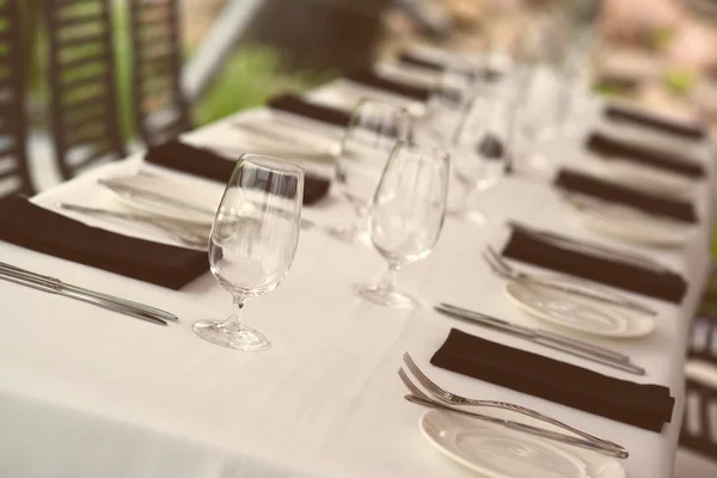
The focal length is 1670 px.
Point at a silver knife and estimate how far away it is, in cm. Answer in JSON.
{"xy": [526, 428], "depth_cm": 131.3}
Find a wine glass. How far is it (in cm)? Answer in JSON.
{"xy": [253, 243], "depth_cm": 132.1}
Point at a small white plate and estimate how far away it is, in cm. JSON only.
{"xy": [578, 312], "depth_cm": 166.6}
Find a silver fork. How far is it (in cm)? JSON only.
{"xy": [506, 405], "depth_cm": 133.4}
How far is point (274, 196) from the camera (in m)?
1.32
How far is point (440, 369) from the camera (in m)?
1.44
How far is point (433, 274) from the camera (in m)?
1.72
